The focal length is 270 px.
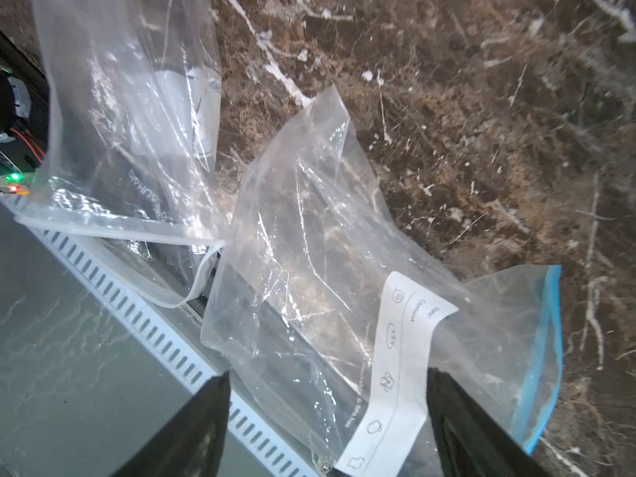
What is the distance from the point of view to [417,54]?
238mm

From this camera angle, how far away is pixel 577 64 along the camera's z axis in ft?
0.73

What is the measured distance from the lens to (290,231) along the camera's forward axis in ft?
0.88

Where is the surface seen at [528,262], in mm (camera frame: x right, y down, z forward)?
(199, 21, 243)

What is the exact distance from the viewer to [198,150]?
27.3 centimetres

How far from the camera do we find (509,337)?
0.25 meters

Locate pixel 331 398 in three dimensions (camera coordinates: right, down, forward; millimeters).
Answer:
(15, 157, 282)

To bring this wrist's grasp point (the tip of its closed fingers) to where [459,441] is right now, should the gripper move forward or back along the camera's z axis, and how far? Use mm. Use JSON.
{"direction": "back", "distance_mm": 21}

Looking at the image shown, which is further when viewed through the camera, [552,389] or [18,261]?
[18,261]

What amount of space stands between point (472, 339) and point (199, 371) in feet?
0.94

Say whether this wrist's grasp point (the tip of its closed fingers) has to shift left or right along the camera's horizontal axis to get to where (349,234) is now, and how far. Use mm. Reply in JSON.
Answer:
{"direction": "right", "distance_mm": 26}

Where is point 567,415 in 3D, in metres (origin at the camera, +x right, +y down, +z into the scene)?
(0.246, 0.163, 0.253)

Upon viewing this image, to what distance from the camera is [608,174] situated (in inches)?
8.93

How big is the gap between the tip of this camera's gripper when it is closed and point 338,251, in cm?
17.5

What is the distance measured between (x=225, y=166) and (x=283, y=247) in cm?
9.5

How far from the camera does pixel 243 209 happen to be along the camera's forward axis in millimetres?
274

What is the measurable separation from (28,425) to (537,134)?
0.62m

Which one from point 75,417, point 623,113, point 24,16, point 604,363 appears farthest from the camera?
point 75,417

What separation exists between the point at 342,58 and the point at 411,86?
69 mm

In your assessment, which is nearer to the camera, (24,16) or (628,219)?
(628,219)

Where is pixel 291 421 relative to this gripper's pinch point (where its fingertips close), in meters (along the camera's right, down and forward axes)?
(-0.032, 0.134, 0.195)

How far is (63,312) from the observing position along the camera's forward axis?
0.31 m

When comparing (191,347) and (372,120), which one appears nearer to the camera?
(372,120)

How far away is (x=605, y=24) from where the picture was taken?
8.50 inches

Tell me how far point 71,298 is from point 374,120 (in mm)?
368

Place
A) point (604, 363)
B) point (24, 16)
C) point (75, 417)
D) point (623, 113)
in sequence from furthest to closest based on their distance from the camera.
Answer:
point (75, 417) > point (24, 16) > point (604, 363) > point (623, 113)

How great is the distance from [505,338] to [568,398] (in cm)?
8.3
